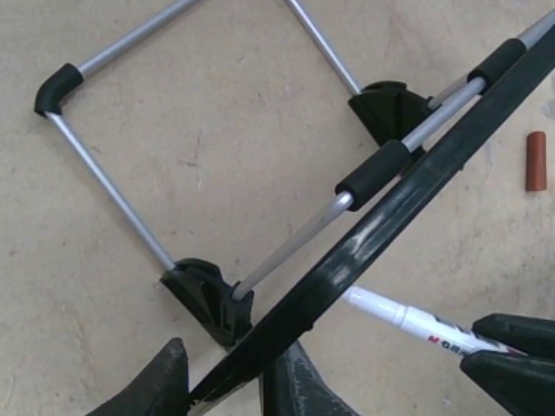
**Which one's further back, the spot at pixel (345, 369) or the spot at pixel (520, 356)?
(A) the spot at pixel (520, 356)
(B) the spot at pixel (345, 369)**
(B)

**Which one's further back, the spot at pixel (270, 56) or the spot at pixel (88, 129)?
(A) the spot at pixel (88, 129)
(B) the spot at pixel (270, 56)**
(B)

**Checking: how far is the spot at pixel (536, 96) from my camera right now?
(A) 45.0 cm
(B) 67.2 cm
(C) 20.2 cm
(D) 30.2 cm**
(A)

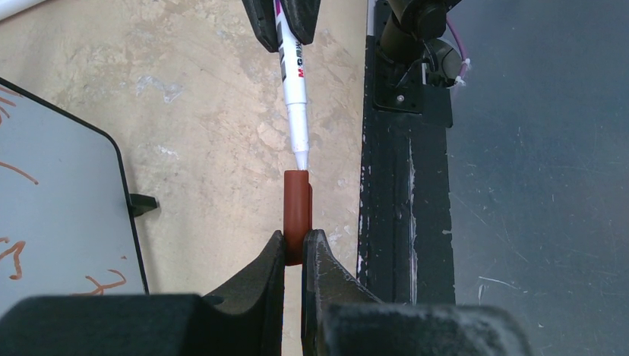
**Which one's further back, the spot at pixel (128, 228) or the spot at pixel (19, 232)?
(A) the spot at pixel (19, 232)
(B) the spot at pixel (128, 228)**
(B)

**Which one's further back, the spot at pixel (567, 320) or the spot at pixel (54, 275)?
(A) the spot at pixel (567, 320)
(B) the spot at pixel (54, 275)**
(A)

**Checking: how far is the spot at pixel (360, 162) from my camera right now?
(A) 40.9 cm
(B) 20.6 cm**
(A)

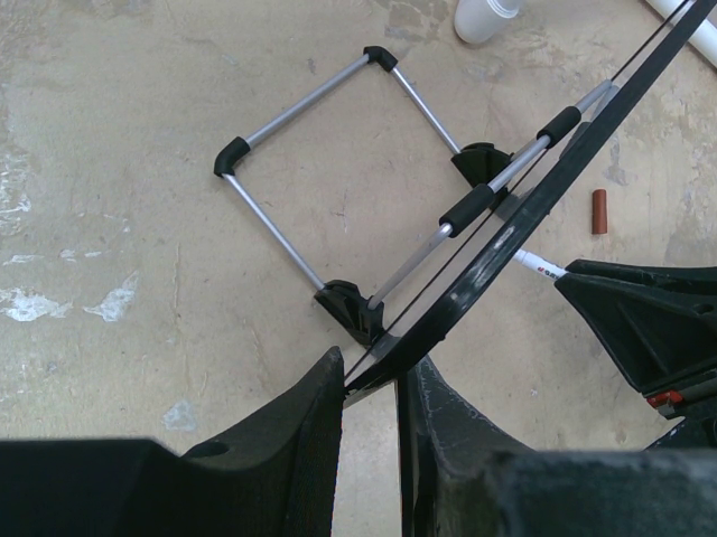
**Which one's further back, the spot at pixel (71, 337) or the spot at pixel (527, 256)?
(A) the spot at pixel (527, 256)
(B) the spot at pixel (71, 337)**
(A)

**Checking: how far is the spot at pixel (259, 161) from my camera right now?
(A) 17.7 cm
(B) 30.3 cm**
(B)

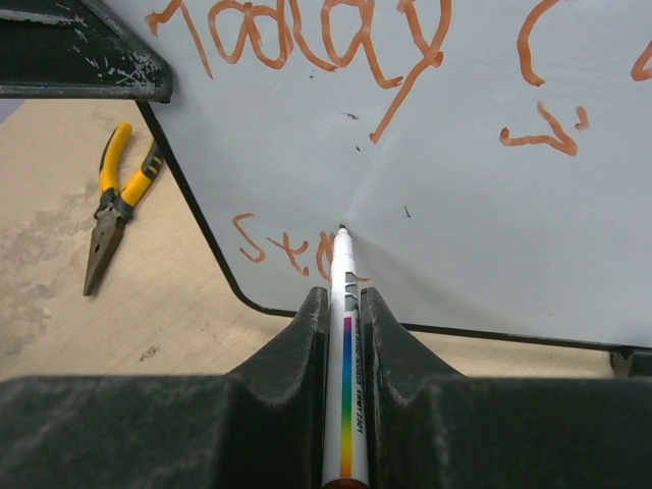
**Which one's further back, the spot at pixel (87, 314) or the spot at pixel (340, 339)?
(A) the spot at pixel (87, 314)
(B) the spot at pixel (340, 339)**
(A)

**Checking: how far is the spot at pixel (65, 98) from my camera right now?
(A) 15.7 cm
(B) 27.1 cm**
(A)

